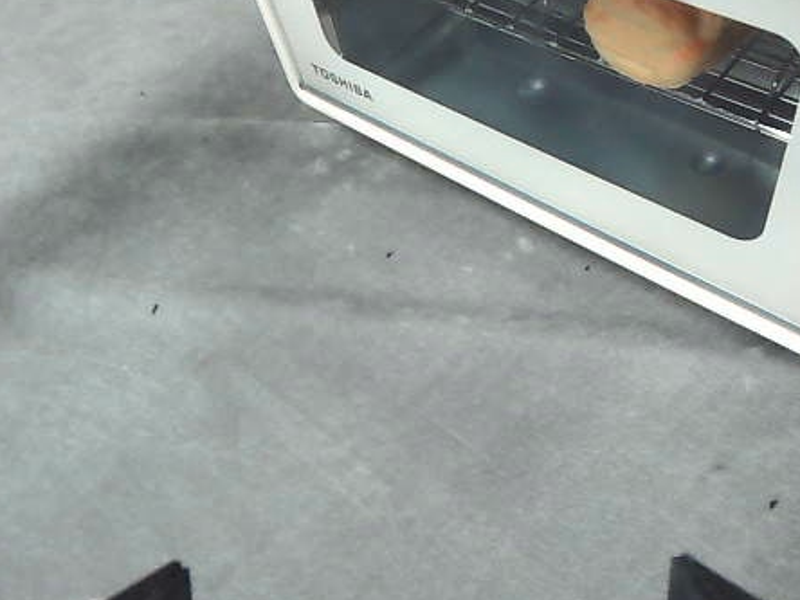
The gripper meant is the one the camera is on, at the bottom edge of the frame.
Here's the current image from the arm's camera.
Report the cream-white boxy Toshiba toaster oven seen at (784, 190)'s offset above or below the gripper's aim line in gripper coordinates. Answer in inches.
Go 1.4 inches up.
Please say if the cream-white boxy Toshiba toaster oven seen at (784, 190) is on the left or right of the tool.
Right, judging by the image.
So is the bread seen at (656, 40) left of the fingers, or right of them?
The bread seen at (656, 40)? right.
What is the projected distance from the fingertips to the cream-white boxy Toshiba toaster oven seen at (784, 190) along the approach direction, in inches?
6.6 inches forward.
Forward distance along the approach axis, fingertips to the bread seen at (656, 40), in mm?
Approx. 203 millimeters.
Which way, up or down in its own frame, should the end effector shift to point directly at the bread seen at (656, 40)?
The gripper should go up.
